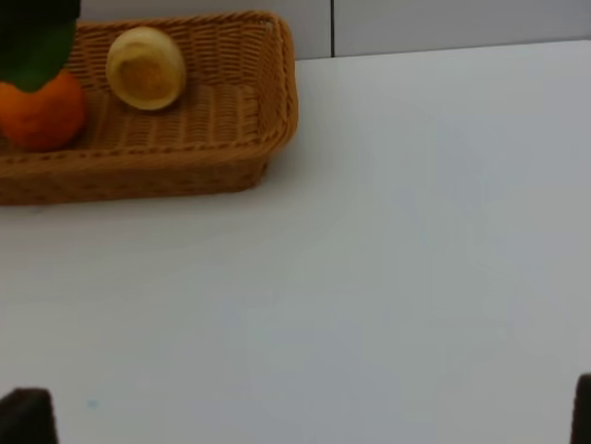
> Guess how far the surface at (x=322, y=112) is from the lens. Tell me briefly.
In this image, the depth of the surface at (x=322, y=112) is roughly 60.5 centimetres.
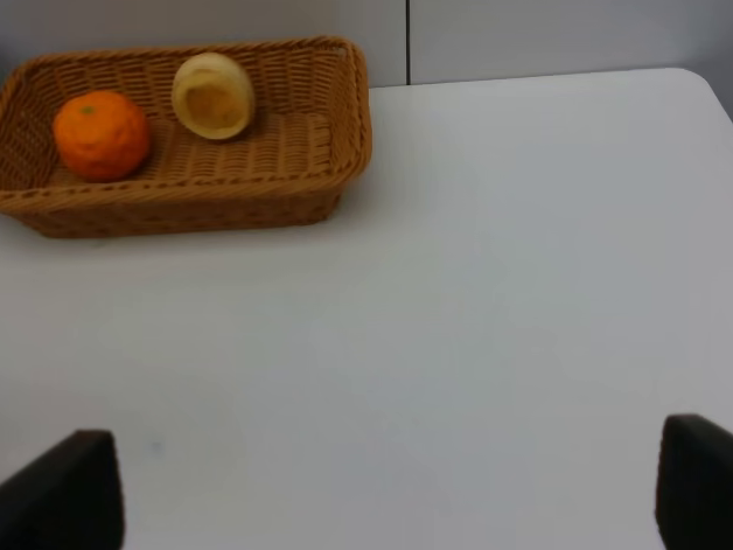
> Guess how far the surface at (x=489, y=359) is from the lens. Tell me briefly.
In this image, the depth of the surface at (x=489, y=359) is roughly 44.6 centimetres.
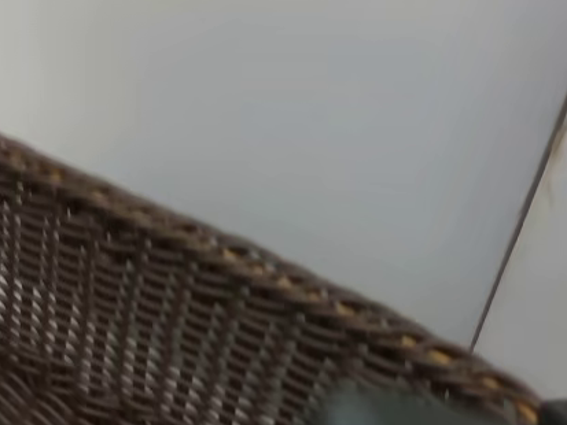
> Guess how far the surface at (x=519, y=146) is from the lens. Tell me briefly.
In this image, the depth of the surface at (x=519, y=146) is roughly 35.9 centimetres.
